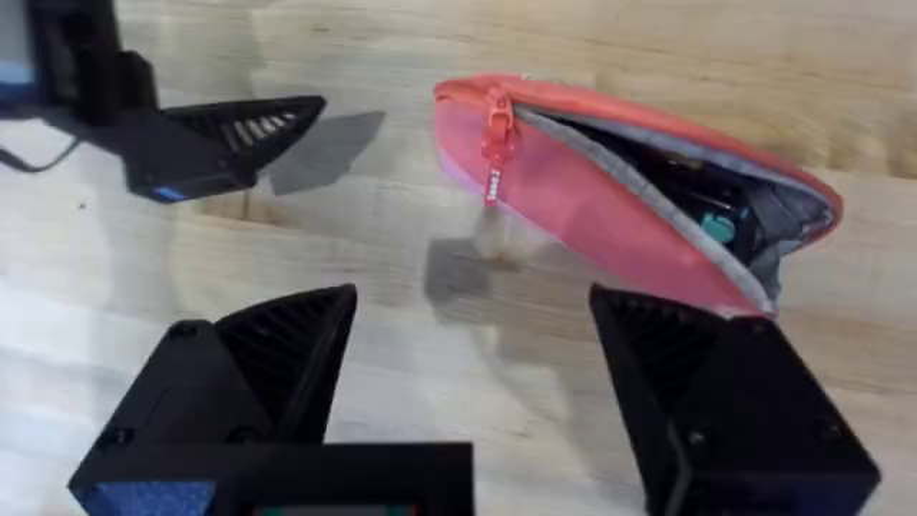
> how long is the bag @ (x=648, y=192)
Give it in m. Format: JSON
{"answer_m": 0.219}
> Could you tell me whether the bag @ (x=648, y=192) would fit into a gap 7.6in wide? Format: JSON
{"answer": true}
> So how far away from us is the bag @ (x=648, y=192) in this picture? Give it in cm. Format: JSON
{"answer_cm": 27.4}
